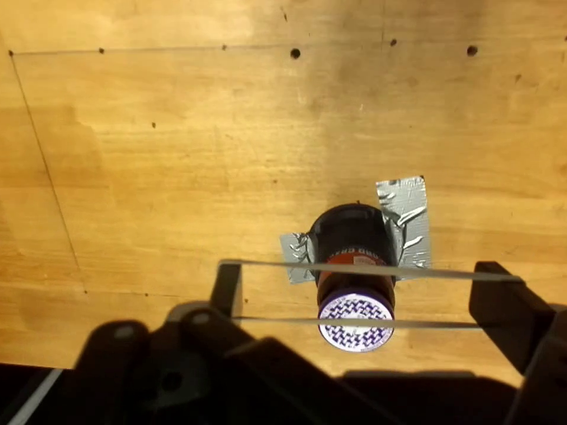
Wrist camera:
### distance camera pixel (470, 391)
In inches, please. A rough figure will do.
4 inches

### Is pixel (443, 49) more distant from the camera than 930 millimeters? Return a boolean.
false

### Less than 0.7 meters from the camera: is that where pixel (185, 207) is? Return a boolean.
true

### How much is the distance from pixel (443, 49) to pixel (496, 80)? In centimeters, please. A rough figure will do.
6 centimeters

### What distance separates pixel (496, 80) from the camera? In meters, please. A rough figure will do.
0.40 meters

